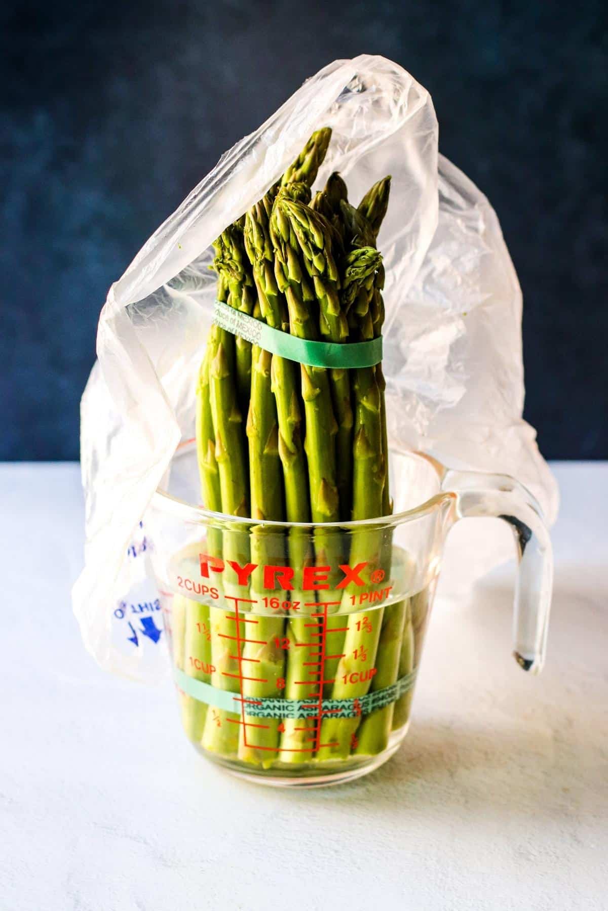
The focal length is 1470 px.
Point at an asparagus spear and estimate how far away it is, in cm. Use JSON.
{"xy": [286, 416], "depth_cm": 53.0}
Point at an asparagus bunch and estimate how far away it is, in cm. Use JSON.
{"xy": [296, 474], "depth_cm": 53.5}
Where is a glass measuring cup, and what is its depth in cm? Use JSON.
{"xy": [321, 619], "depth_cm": 53.8}
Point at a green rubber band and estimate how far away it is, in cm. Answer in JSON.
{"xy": [292, 704], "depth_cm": 54.5}
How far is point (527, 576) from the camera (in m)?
0.576
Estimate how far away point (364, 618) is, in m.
0.540
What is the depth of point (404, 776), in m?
0.574
